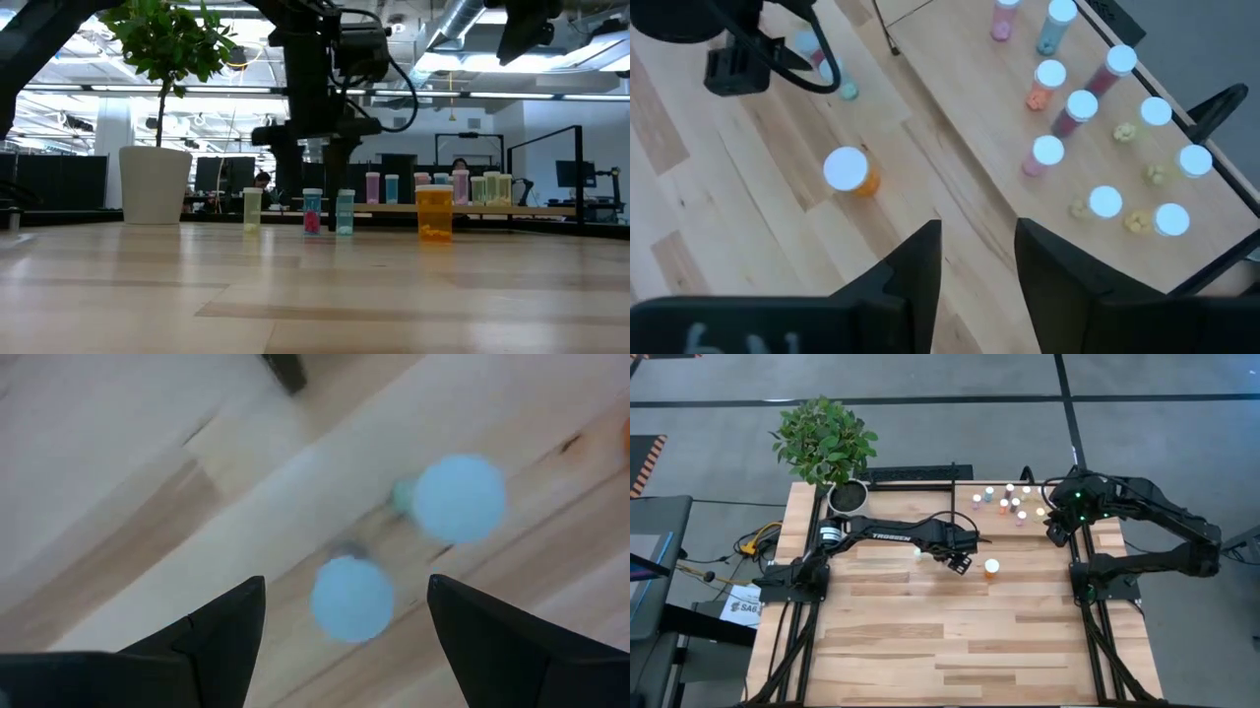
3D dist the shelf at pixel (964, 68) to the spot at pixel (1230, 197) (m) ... 0.303
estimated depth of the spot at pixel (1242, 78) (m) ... 1.255
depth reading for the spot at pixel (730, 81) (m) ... 0.256
